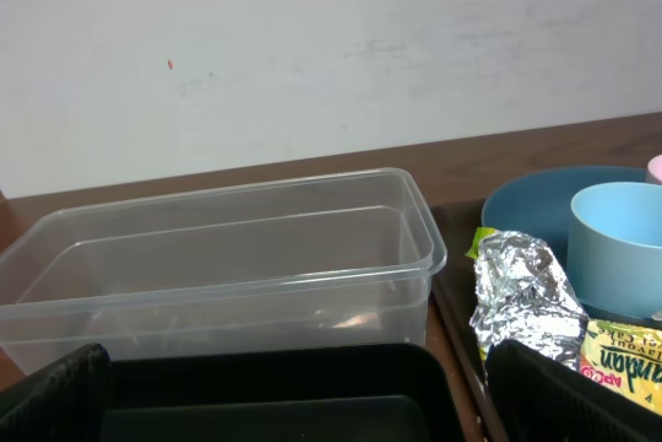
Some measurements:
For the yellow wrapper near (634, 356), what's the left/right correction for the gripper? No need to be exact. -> 19 centimeters right
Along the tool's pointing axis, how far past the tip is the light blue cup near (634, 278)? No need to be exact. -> 12 centimeters
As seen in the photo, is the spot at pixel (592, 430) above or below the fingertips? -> below
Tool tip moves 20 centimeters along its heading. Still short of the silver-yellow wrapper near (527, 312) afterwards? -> no
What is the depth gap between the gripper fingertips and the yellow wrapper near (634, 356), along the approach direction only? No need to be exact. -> 10 centimeters
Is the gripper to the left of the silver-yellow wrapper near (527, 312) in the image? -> yes
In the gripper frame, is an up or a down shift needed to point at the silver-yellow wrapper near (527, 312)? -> down
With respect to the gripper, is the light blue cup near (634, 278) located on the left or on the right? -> right
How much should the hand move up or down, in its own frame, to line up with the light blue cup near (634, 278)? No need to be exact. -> 6 centimeters down
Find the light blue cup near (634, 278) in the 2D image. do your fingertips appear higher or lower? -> lower
